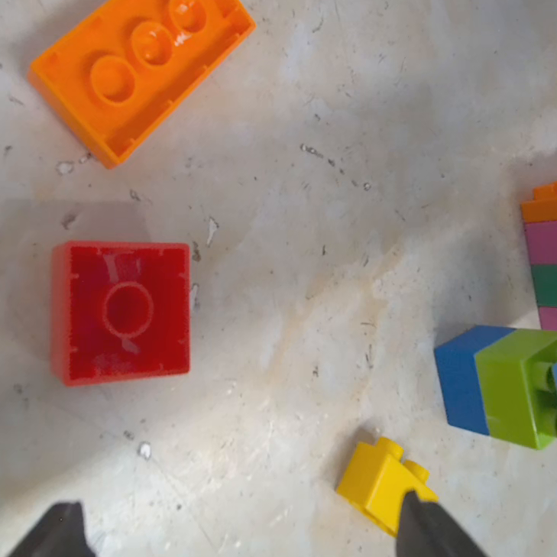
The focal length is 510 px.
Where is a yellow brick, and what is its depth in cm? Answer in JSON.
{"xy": [378, 480], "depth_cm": 17.1}
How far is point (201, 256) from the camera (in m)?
0.159
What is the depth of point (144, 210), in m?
0.151
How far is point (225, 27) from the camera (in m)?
0.157
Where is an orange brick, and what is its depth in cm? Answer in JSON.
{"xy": [118, 73], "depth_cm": 14.0}
